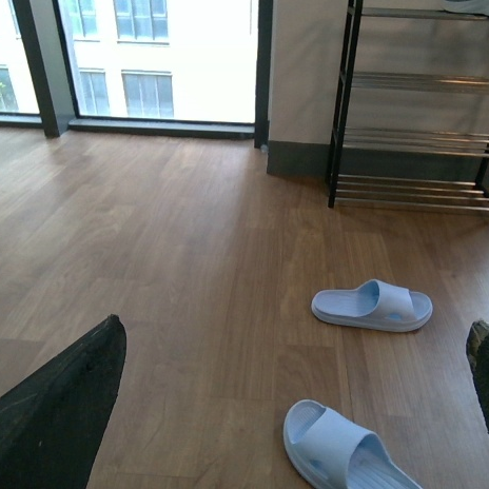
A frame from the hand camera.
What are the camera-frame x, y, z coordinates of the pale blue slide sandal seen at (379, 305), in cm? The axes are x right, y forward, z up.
23.0, 77.2, -11.5
